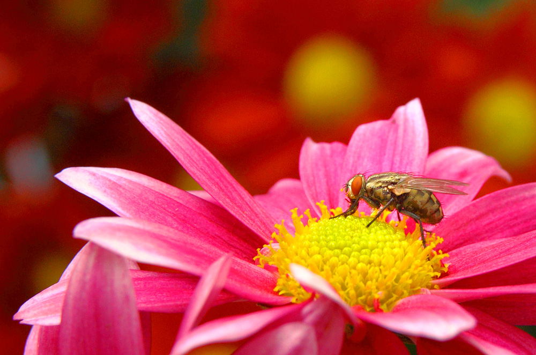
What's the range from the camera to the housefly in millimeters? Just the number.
61
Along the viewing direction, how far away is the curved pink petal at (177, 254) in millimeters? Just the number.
46
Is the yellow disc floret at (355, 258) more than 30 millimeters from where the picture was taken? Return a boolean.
true
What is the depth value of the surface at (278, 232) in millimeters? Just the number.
62
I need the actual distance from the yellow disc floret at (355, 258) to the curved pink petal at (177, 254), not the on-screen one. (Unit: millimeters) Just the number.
14
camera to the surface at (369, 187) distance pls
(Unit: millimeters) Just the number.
61
